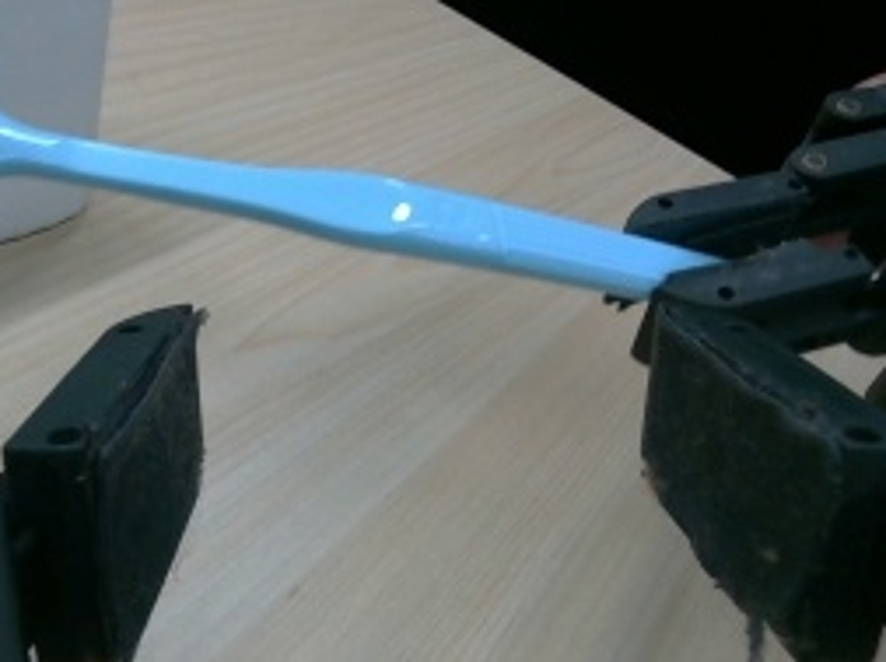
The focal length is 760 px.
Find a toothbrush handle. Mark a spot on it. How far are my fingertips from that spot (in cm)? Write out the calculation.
Where the fingertips would meet: pixel (428, 352), depth ≈ 11.4 cm
Toothbrush handle: pixel (362, 208), depth ≈ 11.5 cm
Forward = object depth − fingertip depth = 11.5 − 11.4 = 0.1 cm
Right of the fingertips ≈ -1.0 cm
Down from the fingertips ≈ -2.2 cm
Straight-line distance = √(forward² + right² + down²) = √(0.1² + (-1.0)² + (-2.2)²) = 2.4 cm
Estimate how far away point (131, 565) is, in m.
0.076
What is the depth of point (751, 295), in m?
0.138
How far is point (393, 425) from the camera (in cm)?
24.8
